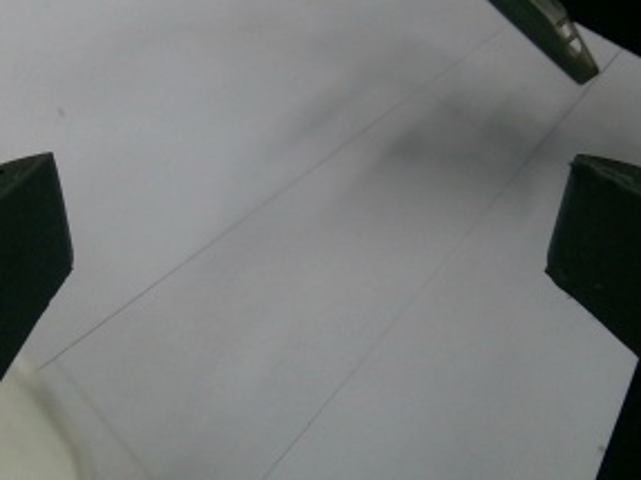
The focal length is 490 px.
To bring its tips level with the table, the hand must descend 12.9cm.
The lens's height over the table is 21.0cm.
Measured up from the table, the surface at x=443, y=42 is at 0.0cm.
